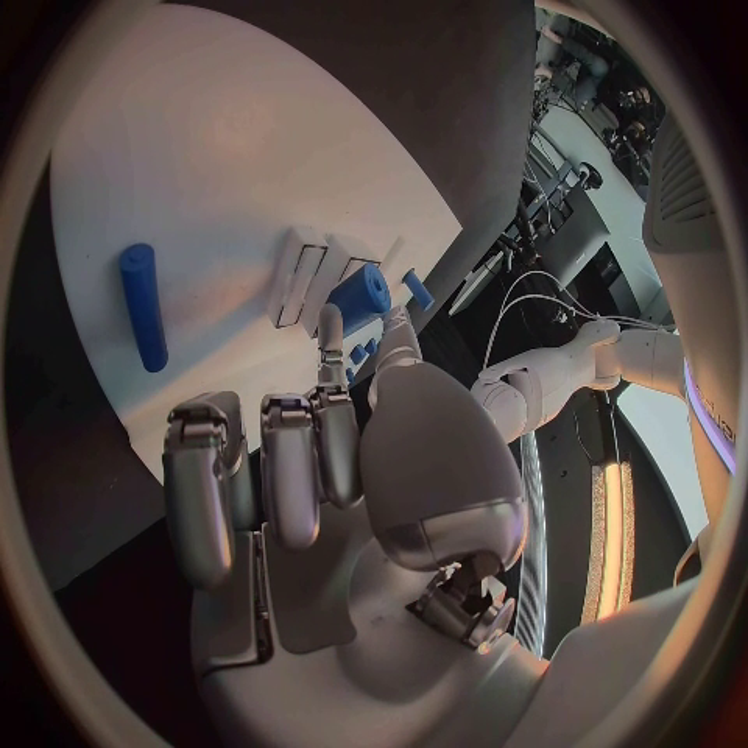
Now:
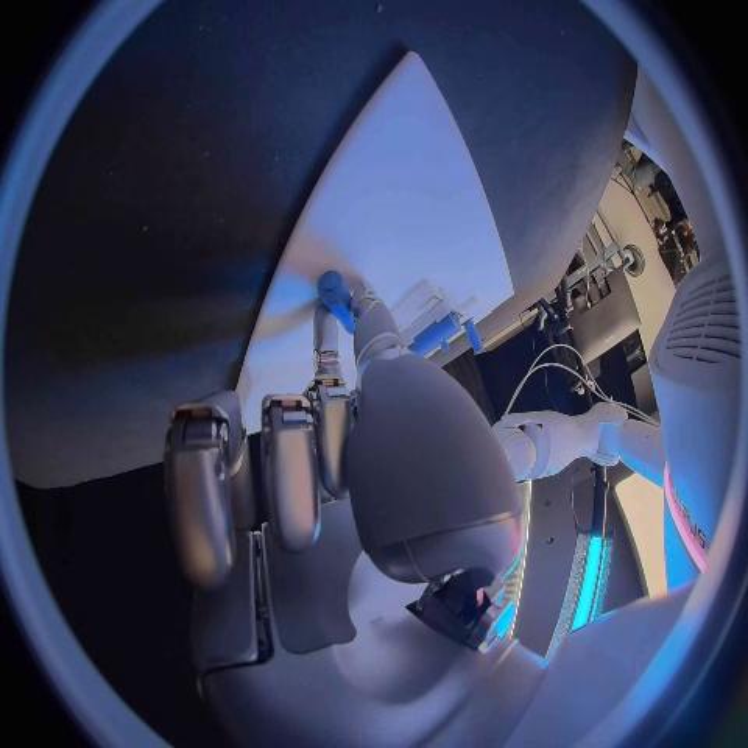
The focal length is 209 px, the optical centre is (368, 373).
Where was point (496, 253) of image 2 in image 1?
[399, 161]
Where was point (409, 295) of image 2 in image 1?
[279, 261]
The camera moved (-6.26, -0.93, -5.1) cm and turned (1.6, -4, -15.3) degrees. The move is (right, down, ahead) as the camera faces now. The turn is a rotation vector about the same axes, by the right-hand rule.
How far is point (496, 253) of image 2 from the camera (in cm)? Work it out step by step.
Match in image 1: (399, 161)
Lens distortion: too large to triangulate
Depth by eye: about 16.3 cm
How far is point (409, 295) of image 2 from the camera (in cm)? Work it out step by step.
Match in image 1: (279, 261)
Lens distortion: too large to triangulate
Depth by eye: about 16.6 cm
